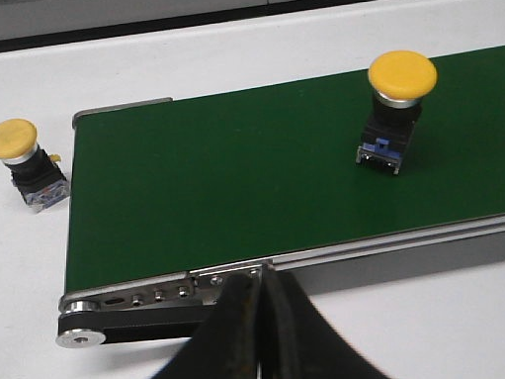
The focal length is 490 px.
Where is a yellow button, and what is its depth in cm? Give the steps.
Pixel: (400, 74)
Edge pixels: (369, 75), (436, 75)
Apparent size = 436 − 369 = 67 px
True size ≈ 3.7 cm
Depth = focal length × true size ÷ apparent size = 490 × 3.7 ÷ 67 = 27.1 cm
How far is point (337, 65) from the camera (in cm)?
50.1
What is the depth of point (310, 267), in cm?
33.8
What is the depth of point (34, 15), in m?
0.518
